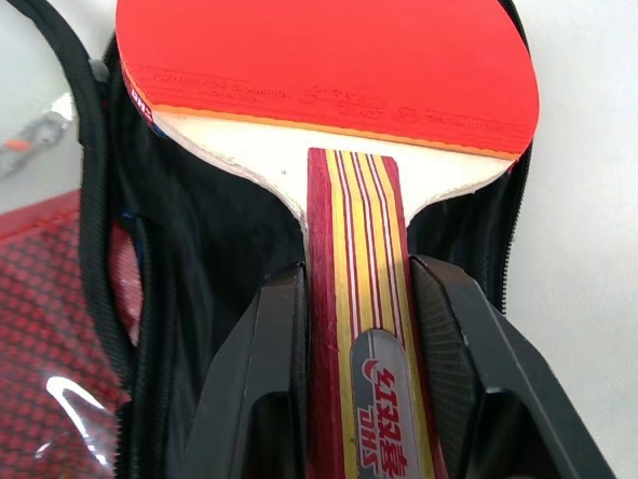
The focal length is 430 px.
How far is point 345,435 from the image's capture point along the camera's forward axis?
73 millimetres

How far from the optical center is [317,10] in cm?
12.9

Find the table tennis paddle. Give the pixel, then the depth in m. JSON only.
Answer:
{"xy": [333, 57], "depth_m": 0.125}

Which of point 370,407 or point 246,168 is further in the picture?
point 246,168

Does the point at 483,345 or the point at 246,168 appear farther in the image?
the point at 246,168

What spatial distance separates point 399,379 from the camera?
79mm

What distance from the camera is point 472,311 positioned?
72mm

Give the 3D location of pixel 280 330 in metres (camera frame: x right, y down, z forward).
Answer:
(-0.006, 0.015, 0.070)

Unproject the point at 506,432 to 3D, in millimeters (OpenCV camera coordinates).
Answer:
(27, 28, 62)

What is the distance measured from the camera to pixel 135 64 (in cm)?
11.1

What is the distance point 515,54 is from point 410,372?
0.12 meters

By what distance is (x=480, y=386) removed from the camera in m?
0.06

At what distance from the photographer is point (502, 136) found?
0.427 feet

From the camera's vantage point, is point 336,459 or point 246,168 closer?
point 336,459

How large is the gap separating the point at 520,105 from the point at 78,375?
0.17m

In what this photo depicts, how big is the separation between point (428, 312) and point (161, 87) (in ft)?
0.28

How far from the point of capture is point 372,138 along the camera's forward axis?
0.12 meters
